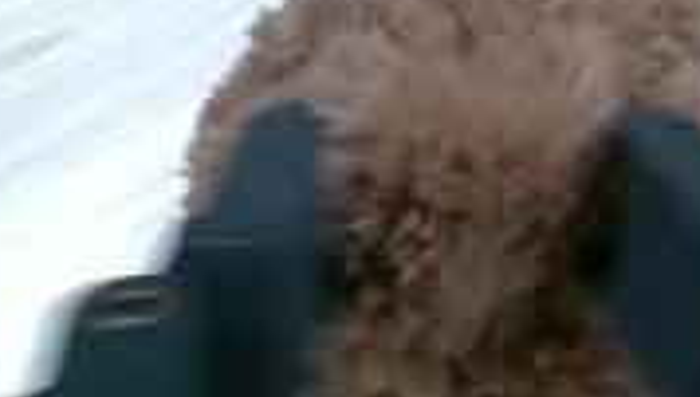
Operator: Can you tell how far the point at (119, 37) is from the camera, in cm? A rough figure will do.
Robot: roughly 28 centimetres
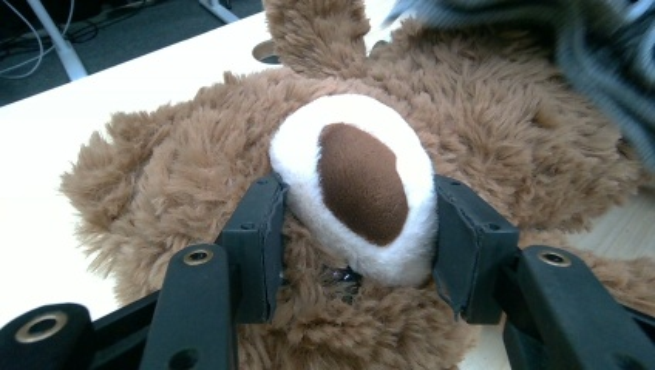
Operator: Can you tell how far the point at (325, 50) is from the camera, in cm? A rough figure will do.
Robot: roughly 17 centimetres
